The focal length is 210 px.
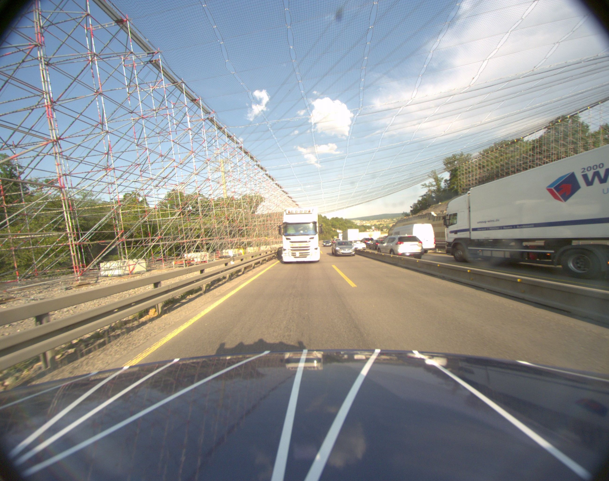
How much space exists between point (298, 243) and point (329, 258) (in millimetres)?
5301

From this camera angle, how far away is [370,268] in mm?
11390

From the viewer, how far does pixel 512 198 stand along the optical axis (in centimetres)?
886

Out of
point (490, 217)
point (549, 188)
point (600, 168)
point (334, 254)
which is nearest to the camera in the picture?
point (600, 168)

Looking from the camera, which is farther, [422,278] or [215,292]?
[422,278]

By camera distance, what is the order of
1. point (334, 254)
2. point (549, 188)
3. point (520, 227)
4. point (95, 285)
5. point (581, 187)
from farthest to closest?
1. point (334, 254)
2. point (95, 285)
3. point (520, 227)
4. point (549, 188)
5. point (581, 187)

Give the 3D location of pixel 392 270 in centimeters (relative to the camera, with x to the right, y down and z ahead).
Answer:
(431, 137, 1062)

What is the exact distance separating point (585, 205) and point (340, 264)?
397 inches

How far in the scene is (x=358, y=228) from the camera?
52.7 meters

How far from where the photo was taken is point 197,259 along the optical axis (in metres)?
20.6

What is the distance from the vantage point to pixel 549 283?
22.5 feet

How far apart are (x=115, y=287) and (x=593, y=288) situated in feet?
57.4

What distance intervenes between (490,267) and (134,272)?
20.4 m

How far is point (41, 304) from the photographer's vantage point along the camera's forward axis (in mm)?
7462

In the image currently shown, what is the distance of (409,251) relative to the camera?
504 inches

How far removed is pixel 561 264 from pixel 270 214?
46.9 meters

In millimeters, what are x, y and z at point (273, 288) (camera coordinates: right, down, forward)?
(-1136, 1598, 7578)

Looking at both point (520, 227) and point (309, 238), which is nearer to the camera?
point (520, 227)

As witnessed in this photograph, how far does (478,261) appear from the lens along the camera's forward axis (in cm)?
1303

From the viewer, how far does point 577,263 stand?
7104 millimetres

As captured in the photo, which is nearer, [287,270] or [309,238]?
[287,270]

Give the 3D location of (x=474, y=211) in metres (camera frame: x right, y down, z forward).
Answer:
(8.57, -1.62, 10.83)

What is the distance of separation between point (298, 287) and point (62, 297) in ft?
30.2
